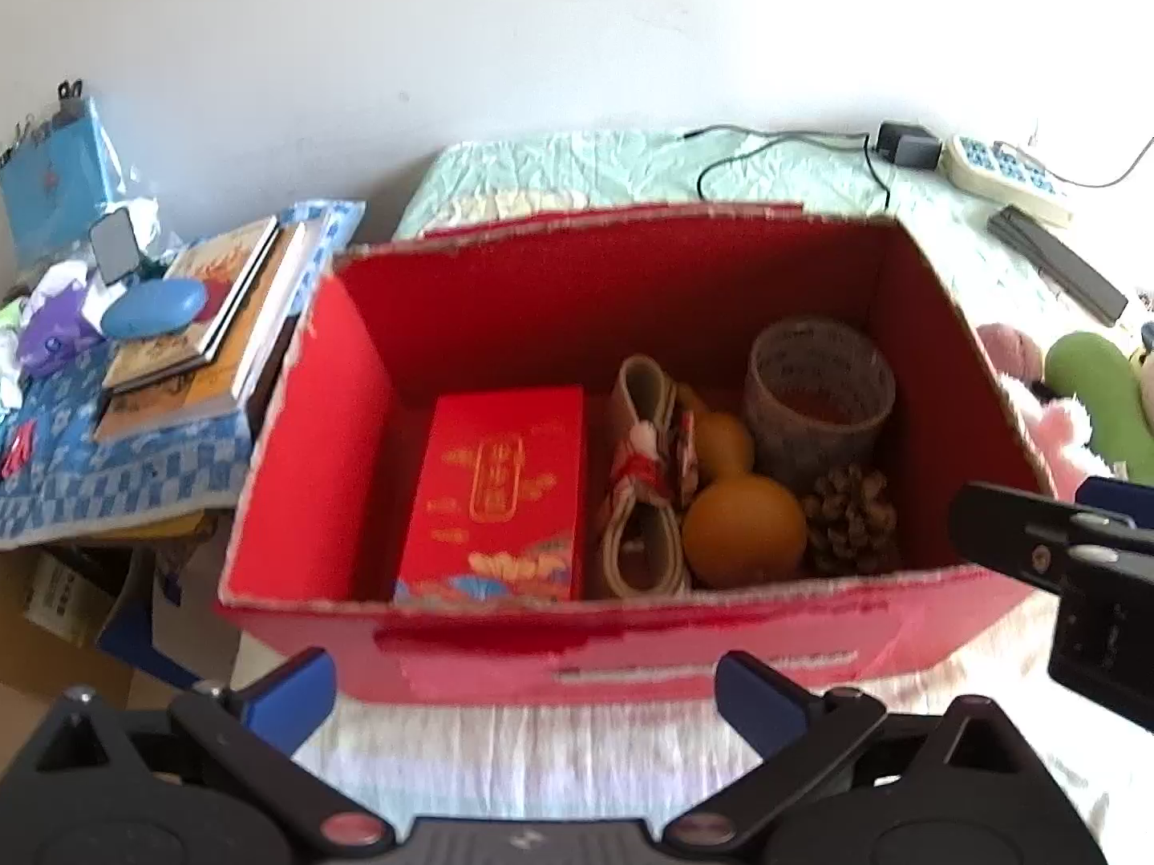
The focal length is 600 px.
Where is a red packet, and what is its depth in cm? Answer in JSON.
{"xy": [505, 491], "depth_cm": 28.8}
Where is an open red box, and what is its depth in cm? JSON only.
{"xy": [321, 458], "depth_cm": 26.2}
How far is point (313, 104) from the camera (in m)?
0.538
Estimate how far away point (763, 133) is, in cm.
51.7
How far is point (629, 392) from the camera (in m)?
0.311
